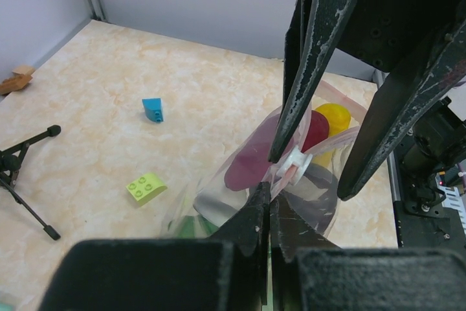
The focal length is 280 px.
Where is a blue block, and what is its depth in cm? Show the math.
Position in the image: (152, 103)
Edges: (151, 98), (154, 121)
Size in the image = √((154 - 151)² + (121 - 98)²) = 23 px
Physical size ≈ 4.0 cm
Distance from the camera = focal length · physical size / size in the image = 280 · 4.0 / 23 = 48.7 cm
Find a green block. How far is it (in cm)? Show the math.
Position in the image: (146, 187)
Edges: (133, 196), (159, 178)
Size in the image = √((159 - 133)² + (196 - 178)²) = 32 px
Physical size ≈ 4.5 cm
Distance from the camera = focal length · physical size / size in the image = 280 · 4.5 / 32 = 39.4 cm
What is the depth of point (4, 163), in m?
0.353
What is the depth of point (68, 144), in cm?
45.4
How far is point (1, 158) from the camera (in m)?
0.358
